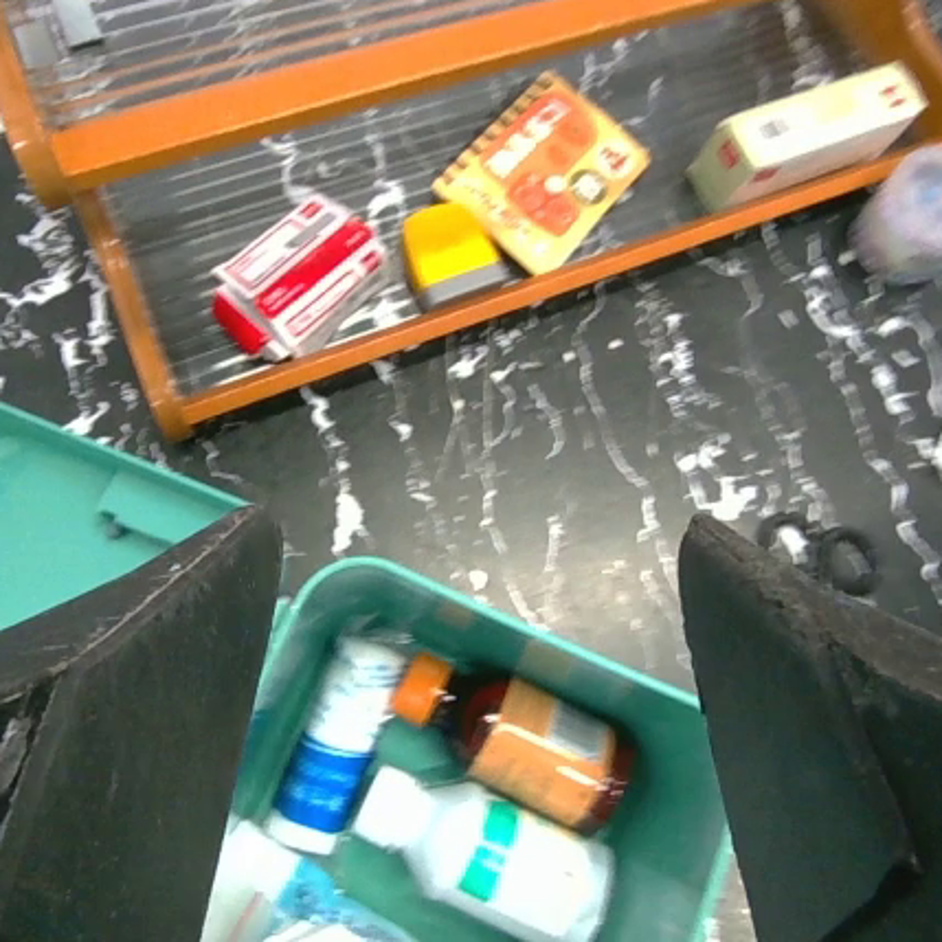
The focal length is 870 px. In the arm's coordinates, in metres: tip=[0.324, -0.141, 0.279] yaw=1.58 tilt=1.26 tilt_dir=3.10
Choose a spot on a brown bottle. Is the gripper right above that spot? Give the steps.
Brown bottle: at (536, 749)
Spot straight below the gripper: (403, 668)
Error right in the image ≈ 0.054 m
Error up in the image ≈ -0.031 m
Image right, in the arm's axes = (cos(yaw), sin(yaw)) = (cos(1.58), sin(1.58)) = (-0.009, 1.000)
Image up, in the arm's axes = (-sin(yaw), cos(yaw)) = (-1.000, -0.009)
Move = error right · image right + error up · image up = 0.054 · (-0.009, 1.000) + (-0.031) · (-1.000, -0.009) = (0.031, 0.054) m
Goal = tip + move = (0.324, -0.141) + (0.031, 0.054) = (0.355, -0.087) m
Length of the move = √(0.031² + 0.054²) = 0.062 m
Lined up (within 0.02 m)? 0.062 ≥ 0.02, so no
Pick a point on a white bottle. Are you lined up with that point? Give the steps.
White bottle: at (317, 789)
Spot straight below the gripper: (403, 668)
Error right in the image ≈ -0.032 m
Error up in the image ≈ -0.047 m
Image right, in the arm's axes = (cos(yaw), sin(yaw)) = (cos(1.58), sin(1.58)) = (-0.009, 1.000)
Image up, in the arm's axes = (-sin(yaw), cos(yaw)) = (-1.000, -0.009)
Move = error right · image right + error up · image up = -0.032 · (-0.009, 1.000) + (-0.047) · (-1.000, -0.009) = (0.047, -0.032) m
Goal = tip + move = (0.324, -0.141) + (0.047, -0.032) = (0.371, -0.173) m
Length of the move = √(0.047² + (-0.032)²) = 0.057 m
Lined up (within 0.02 m)? 0.057 ≥ 0.02, so no
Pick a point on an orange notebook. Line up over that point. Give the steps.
Orange notebook: at (552, 163)
Spot straight below the gripper: (403, 668)
Error right in the image ≈ 0.073 m
Error up in the image ≈ 0.271 m
Image right, in the arm's axes = (cos(yaw), sin(yaw)) = (cos(1.58), sin(1.58)) = (-0.009, 1.000)
Image up, in the arm's axes = (-sin(yaw), cos(yaw)) = (-1.000, -0.009)
Move = error right · image right + error up · image up = 0.073 · (-0.009, 1.000) + 0.271 · (-1.000, -0.009) = (-0.272, 0.071) m
Goal = tip + move = (0.324, -0.141) + (-0.272, 0.071) = (0.052, -0.070) m
Length of the move = √((-0.272)² + 0.071²) = 0.281 m
Already lined up (within 0.02 m)? 0.281 ≥ 0.02, so no
